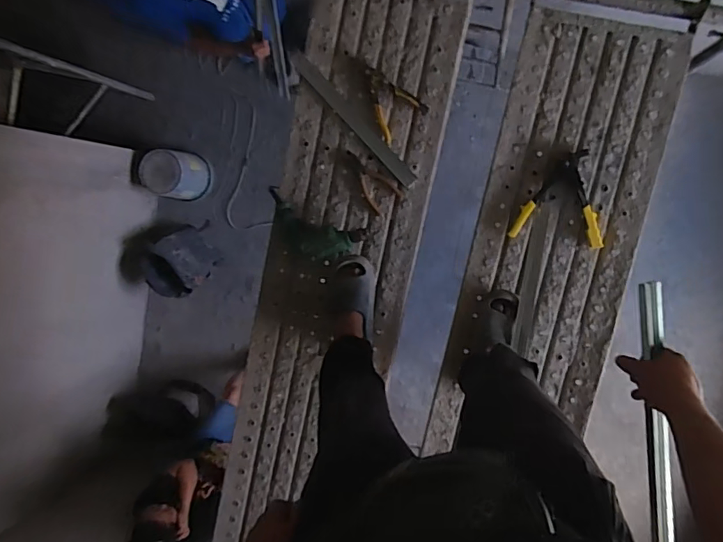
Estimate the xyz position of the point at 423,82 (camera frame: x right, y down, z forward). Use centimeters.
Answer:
(16.0, -48.7, 126.9)

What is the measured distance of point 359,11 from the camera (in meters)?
1.296

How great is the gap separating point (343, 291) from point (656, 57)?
3.253 ft

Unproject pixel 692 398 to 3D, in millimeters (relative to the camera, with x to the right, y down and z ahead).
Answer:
(388, 151, 554)

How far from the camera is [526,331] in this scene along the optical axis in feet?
4.083

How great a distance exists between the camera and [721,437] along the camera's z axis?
0.493 meters

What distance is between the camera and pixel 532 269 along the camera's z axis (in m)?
1.246

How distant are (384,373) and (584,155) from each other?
2.553 feet

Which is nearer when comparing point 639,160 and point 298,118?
point 639,160

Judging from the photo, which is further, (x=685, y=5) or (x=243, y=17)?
(x=243, y=17)

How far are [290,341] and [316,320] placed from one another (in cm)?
10.5

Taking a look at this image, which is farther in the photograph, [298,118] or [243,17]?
[243,17]

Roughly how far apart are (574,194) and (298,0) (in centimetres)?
129.7

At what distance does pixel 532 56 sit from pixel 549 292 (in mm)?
606

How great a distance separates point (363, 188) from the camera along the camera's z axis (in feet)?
4.327

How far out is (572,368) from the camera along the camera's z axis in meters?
1.256

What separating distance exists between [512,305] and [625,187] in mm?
418

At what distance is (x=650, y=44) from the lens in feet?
3.816

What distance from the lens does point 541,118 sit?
1.233 metres

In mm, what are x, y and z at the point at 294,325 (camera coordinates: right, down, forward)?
(-181, 150, 1398)

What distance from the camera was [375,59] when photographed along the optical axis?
1286mm
